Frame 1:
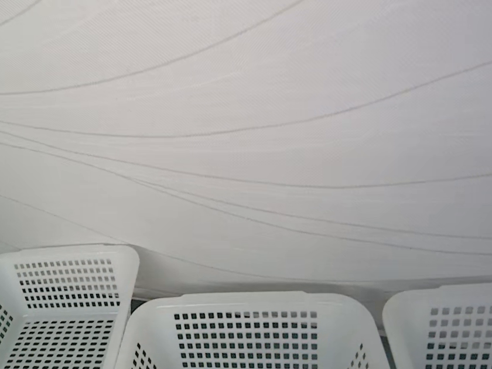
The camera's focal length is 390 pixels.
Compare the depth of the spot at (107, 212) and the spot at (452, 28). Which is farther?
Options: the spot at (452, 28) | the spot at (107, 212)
the spot at (107, 212)
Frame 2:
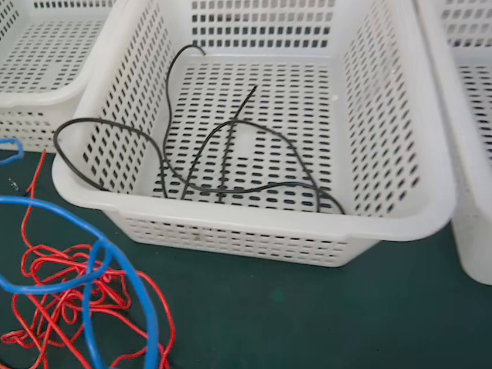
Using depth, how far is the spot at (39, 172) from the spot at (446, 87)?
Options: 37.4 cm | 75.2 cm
37.4 cm
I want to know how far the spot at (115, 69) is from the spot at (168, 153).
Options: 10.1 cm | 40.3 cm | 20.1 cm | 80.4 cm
10.1 cm
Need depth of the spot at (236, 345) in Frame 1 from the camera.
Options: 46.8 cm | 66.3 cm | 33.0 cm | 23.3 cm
46.8 cm
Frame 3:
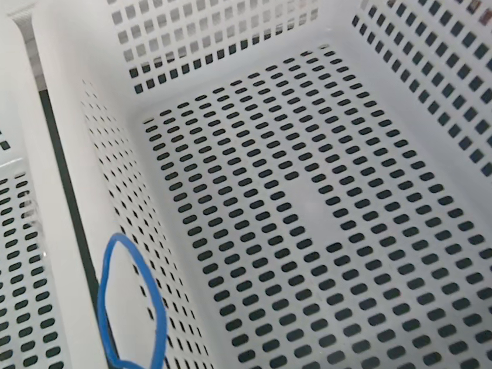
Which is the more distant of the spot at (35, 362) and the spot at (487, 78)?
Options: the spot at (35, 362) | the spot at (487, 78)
the spot at (487, 78)
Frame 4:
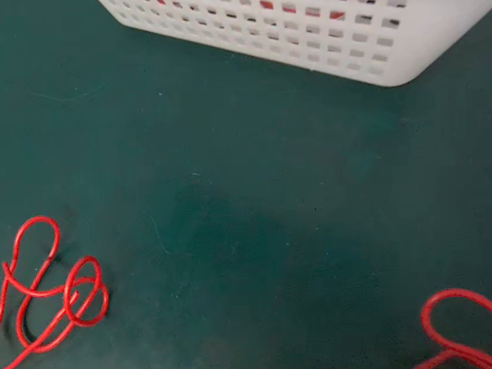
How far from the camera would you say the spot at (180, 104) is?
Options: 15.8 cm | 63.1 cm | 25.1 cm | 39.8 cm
25.1 cm
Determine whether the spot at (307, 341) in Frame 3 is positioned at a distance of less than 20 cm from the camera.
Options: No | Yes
No
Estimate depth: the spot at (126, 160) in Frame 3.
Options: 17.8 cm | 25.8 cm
25.8 cm
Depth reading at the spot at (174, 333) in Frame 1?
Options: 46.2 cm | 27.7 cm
46.2 cm
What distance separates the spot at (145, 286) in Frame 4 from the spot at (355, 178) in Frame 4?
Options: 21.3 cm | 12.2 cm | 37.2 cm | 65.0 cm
12.2 cm
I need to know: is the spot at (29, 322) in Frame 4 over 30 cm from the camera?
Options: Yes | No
No
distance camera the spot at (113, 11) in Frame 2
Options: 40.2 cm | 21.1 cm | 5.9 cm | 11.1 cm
40.2 cm
